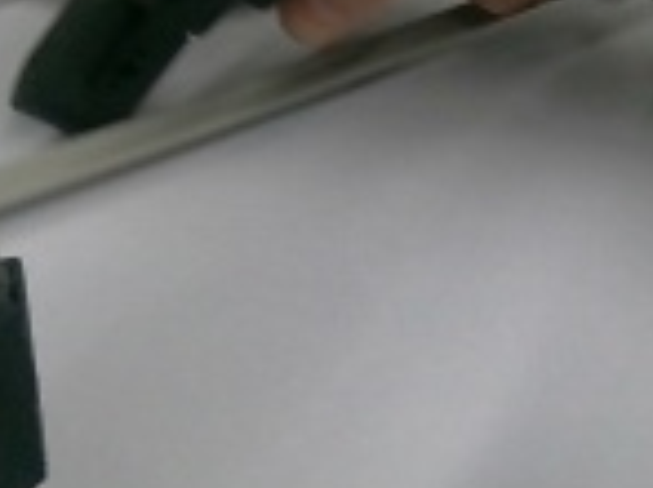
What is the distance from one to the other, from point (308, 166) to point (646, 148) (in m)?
0.10

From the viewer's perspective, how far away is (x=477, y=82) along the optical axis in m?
0.29

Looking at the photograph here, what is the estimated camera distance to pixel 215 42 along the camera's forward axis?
0.938 ft

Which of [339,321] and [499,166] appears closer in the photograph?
[339,321]

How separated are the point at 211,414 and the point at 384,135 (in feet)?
0.33

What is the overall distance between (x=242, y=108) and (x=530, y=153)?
8.1cm

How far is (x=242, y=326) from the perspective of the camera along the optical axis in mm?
221

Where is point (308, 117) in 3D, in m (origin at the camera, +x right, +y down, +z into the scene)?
(-0.004, -0.035, 0.269)

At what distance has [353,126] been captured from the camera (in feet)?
0.88

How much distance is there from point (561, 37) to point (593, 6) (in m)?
0.02

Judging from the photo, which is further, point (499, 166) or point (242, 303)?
point (499, 166)

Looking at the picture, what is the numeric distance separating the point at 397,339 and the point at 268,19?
0.12 metres

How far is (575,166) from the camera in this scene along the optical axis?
0.27 m

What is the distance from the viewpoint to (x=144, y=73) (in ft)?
0.79

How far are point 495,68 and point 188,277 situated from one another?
12.2 centimetres

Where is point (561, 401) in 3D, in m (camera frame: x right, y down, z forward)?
(0.054, 0.036, 0.215)

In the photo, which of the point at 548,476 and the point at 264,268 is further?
the point at 264,268

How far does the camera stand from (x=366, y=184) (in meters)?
0.26

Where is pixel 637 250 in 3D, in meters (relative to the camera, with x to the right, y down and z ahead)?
(0.082, 0.002, 0.248)

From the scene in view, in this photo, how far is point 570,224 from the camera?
252mm

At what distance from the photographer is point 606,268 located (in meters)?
0.24
